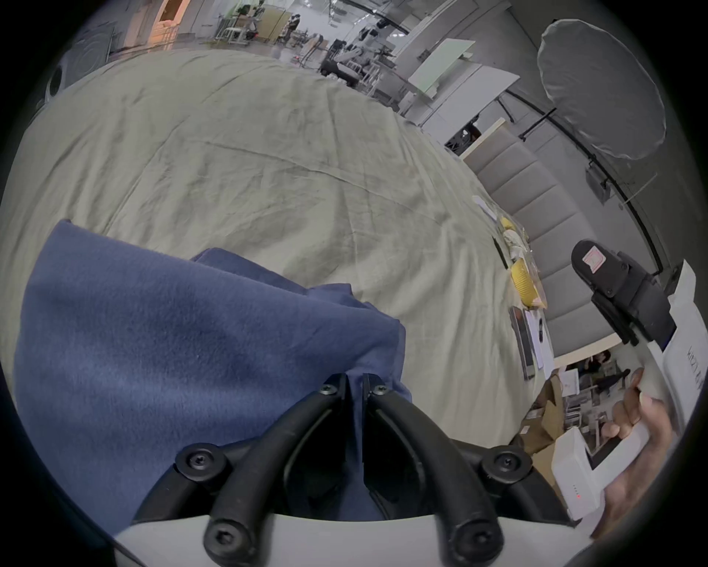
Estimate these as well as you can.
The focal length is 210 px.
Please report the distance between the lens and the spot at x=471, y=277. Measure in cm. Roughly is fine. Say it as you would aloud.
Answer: Thirty centimetres.
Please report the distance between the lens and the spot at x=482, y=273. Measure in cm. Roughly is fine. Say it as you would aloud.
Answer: Thirty-three centimetres.
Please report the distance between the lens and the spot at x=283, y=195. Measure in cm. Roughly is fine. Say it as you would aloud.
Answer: Sixteen centimetres.
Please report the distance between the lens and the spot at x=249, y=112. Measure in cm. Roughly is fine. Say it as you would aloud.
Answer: Nineteen centimetres.
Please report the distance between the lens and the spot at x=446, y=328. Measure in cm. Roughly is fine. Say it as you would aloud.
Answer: Twenty-one centimetres.
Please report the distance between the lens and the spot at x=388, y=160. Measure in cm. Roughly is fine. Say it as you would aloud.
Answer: Thirty-two centimetres.
